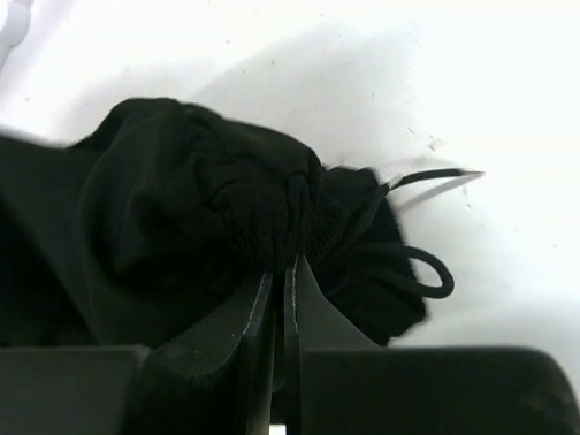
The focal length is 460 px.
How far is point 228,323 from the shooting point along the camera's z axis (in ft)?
0.294

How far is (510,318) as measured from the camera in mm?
270

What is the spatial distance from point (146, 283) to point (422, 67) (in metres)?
0.222

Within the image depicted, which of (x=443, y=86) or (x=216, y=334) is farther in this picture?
(x=443, y=86)

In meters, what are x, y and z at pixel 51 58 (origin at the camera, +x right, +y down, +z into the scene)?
(-0.256, -0.171, 0.484)

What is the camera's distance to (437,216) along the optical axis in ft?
0.948

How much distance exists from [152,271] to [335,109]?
0.665ft

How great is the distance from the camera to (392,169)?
0.991 feet

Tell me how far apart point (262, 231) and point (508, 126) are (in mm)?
192

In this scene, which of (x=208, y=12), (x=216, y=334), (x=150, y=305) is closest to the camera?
(x=216, y=334)

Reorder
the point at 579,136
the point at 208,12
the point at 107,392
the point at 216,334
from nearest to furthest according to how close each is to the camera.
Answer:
the point at 107,392 → the point at 216,334 → the point at 579,136 → the point at 208,12

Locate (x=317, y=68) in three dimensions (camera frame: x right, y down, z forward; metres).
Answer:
(0.020, -0.108, 0.327)

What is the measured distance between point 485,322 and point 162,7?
364 millimetres

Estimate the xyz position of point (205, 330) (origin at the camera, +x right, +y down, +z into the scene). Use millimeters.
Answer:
(-16, 21, 87)

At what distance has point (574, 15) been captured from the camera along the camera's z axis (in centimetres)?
24.6

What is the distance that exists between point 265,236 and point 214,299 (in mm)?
33

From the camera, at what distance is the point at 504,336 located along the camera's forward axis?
272 mm

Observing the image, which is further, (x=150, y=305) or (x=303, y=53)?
(x=303, y=53)

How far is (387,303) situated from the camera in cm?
21.2

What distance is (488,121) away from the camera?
271 millimetres

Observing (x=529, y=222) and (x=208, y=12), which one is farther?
(x=208, y=12)

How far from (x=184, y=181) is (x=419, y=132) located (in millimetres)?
188

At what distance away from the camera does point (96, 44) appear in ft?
1.464
